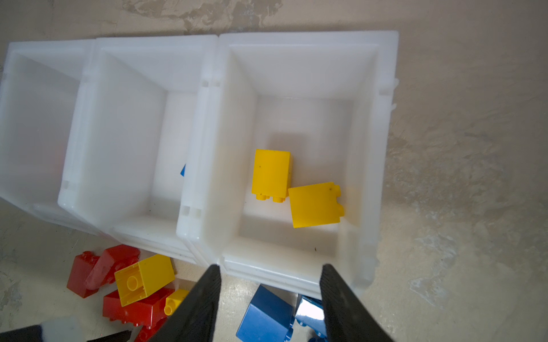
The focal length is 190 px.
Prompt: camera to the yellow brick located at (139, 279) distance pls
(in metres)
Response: 0.193

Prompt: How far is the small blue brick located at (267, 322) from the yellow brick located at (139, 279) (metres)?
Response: 0.133

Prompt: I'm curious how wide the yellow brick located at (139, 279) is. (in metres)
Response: 0.032

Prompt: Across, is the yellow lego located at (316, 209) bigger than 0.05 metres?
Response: No.

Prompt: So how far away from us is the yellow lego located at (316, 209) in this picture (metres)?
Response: 0.162

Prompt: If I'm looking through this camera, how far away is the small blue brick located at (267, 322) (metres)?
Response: 0.168

